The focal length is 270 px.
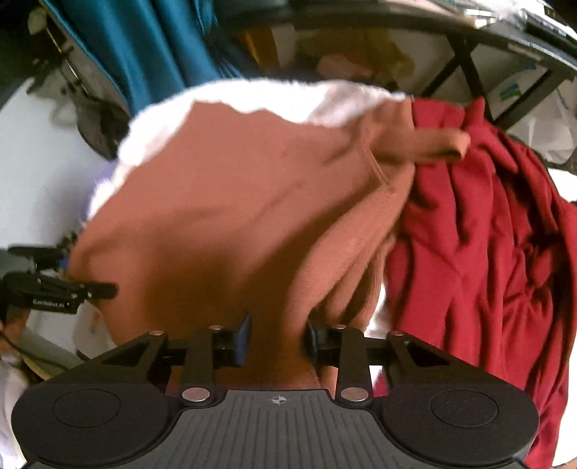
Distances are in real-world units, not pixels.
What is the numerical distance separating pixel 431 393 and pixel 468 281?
16.7 centimetres

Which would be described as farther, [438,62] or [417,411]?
[438,62]

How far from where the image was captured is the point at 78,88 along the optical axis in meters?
0.88

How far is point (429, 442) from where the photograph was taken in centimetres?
3.7

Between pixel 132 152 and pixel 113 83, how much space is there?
16.1 centimetres

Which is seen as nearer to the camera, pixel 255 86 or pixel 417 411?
pixel 417 411

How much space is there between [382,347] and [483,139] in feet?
0.89

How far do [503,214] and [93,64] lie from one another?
66.4 cm

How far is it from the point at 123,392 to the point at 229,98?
1.681 ft

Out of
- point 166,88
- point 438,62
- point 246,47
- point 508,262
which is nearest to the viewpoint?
point 508,262

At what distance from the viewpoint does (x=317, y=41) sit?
682mm

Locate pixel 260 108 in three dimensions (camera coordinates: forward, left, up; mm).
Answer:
(443, 26, 261)

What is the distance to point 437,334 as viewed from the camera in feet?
0.51

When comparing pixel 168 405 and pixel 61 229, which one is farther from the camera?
pixel 61 229

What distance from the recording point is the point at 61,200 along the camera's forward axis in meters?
1.36

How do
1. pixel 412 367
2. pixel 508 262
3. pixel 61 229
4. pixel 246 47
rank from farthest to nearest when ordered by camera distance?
1. pixel 61 229
2. pixel 246 47
3. pixel 508 262
4. pixel 412 367

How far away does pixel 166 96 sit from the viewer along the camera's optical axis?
45.1 centimetres

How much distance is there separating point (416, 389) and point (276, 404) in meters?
0.04

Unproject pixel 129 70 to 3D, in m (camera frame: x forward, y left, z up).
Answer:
(0.363, 0.269, 0.336)

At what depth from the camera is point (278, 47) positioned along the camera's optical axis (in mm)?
689

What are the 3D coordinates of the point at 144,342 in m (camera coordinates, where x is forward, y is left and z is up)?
(0.081, 0.044, -0.031)

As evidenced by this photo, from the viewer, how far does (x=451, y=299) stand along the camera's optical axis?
0.17 metres

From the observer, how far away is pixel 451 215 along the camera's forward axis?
187mm
